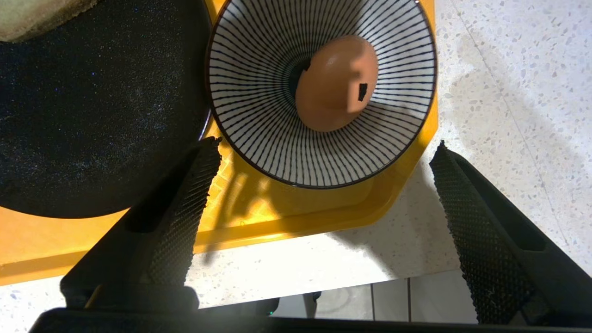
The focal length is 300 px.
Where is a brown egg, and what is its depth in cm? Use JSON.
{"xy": [336, 83], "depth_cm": 16.3}
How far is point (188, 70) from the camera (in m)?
0.19
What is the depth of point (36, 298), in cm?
23.6
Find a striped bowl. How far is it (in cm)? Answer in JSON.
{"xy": [259, 115], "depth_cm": 17.9}
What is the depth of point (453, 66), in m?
0.21
